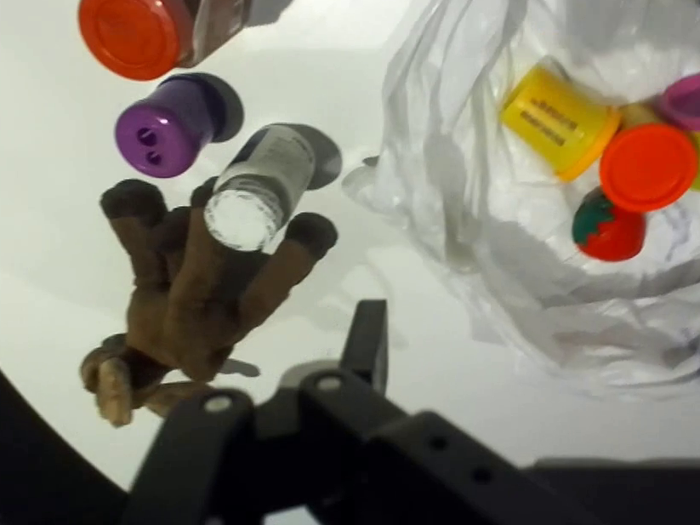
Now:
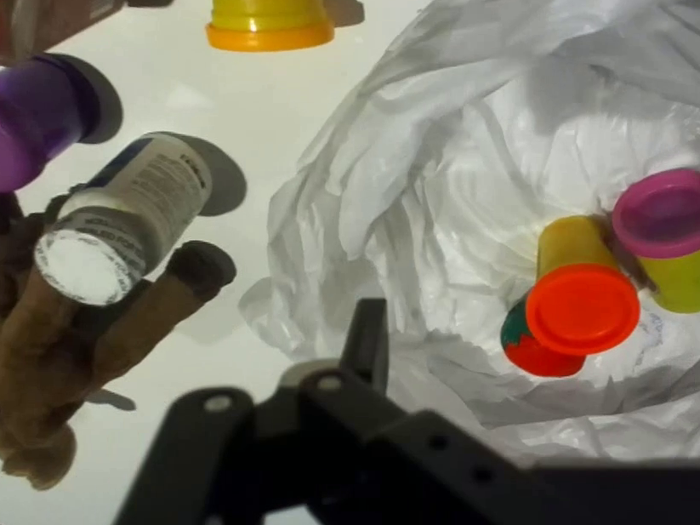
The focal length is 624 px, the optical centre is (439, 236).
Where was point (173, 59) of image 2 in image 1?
[281, 63]
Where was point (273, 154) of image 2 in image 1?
[362, 129]
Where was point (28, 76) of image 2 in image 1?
[177, 90]
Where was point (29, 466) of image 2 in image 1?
hidden
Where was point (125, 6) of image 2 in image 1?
[246, 25]
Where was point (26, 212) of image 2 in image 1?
[170, 207]
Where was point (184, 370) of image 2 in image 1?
[301, 332]
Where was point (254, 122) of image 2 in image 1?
[346, 104]
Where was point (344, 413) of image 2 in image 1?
on the gripper
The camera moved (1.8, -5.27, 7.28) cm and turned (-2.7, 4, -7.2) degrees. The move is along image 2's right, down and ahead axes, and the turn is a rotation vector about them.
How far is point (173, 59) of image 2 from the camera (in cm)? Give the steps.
Match in image 1: (281, 63)
Lens distortion: small
Corrected for the turn = (281, 63) rotated by (2.7, -4, 7.2) degrees = (257, 5)
Parallax in x = 257 − 173 = 84 px
Pixels from centre = 257 − 439 = -182 px
Depth = (focal length × move right − pixels from centre × move ahead) / parallax = (624 × 1.8 − (-182) × 7.28) / 84 = (1123.2 − (-1324.96)) / 84 = 2448.16 / 84 = 29.1 cm
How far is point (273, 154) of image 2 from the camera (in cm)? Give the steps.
Match in image 1: (362, 129)
Lens distortion: small
Corrected for the turn = (362, 129) rotated by (2.7, -4, 7.2) degrees = (333, 85)
Parallax in y = 85 − 154 = -69 px
Pixels from centre = 85 − 236 = -151 px
Depth = (focal length × move down − pixels from centre × move ahead) / parallax = (624 × (-5.27) − (-151) × 7.28) / (-69) = (-3288.48 − (-1099.28)) / (-69) = -2189.2 / (-69) = 31.7 cm
